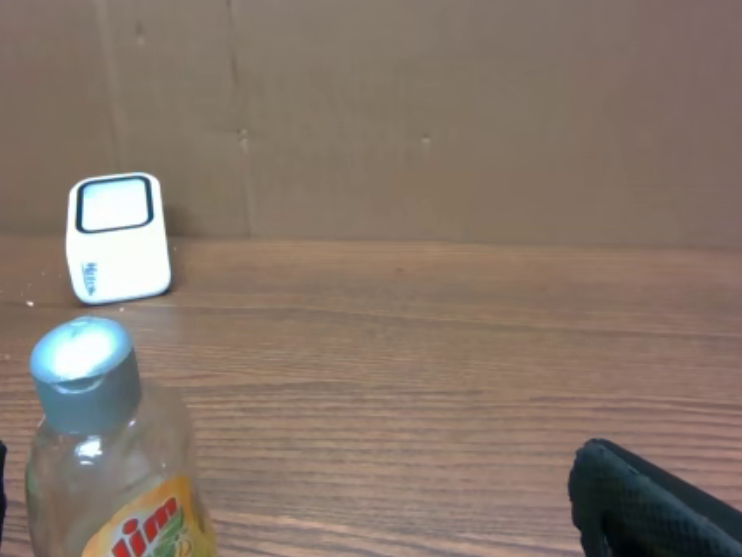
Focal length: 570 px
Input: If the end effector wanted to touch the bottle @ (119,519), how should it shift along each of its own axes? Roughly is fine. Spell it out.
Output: Left by six centimetres, down by eight centimetres and forward by six centimetres.
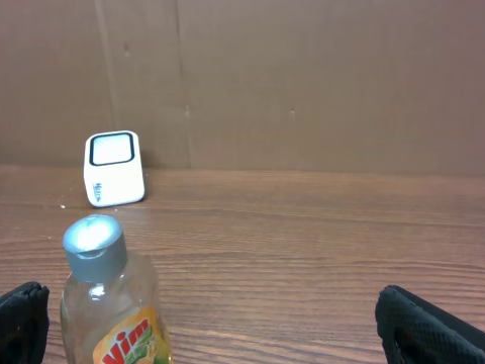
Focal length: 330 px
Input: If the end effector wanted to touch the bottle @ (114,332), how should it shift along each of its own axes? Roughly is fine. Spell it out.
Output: Left by six centimetres, down by eight centimetres and forward by six centimetres.
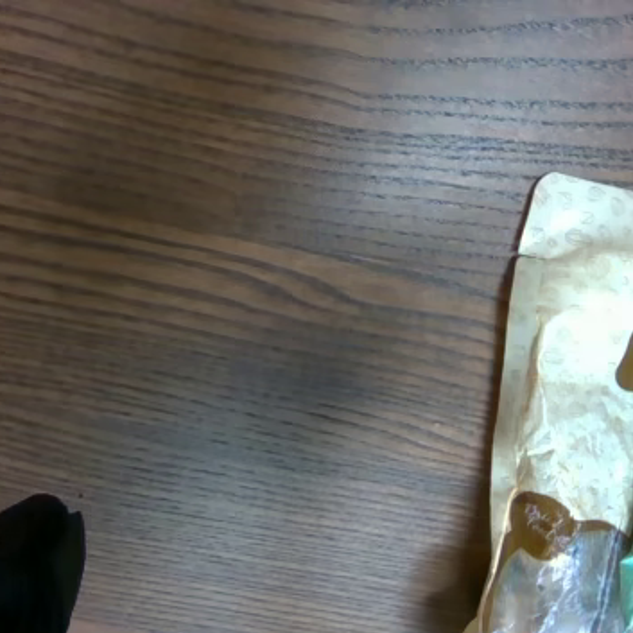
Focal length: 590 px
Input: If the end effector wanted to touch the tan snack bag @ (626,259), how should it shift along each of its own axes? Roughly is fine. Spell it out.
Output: Right by nine centimetres, up by one centimetre and forward by eleven centimetres.
